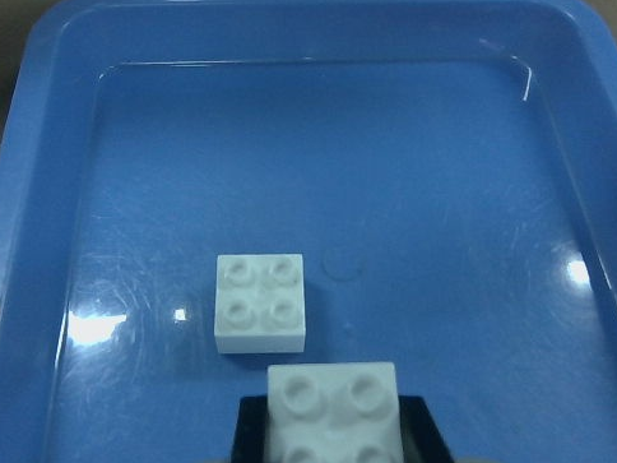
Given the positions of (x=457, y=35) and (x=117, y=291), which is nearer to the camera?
(x=117, y=291)

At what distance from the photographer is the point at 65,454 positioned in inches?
7.86

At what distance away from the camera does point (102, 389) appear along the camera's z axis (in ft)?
0.694

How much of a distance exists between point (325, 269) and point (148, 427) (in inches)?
3.50

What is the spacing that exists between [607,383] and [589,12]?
0.171 metres

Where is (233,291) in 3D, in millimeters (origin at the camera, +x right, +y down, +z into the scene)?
(-27, 21, 212)

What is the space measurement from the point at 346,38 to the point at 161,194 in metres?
0.119

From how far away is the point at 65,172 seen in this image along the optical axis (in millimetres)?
249

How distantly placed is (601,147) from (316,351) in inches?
5.88

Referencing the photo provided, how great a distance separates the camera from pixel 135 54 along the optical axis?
286 millimetres

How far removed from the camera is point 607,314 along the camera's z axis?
237 millimetres

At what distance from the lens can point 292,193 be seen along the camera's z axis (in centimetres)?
25.8

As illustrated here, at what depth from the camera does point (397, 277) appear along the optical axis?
240 mm

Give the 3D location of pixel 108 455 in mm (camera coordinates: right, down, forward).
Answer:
(-68, 76, 201)

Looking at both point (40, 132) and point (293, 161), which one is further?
point (293, 161)

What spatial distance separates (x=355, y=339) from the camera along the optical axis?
8.91 inches

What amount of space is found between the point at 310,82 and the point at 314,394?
186mm

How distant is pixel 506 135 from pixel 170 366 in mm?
182

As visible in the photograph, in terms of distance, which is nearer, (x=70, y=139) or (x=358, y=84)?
(x=70, y=139)

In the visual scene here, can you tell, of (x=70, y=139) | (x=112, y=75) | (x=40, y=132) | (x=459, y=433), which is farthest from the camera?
(x=112, y=75)

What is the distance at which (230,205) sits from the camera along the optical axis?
25.3 cm

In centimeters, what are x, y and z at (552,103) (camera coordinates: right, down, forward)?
(11.6, -6.1, 28.5)

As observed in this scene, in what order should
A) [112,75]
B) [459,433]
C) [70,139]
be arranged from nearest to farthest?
[459,433], [70,139], [112,75]
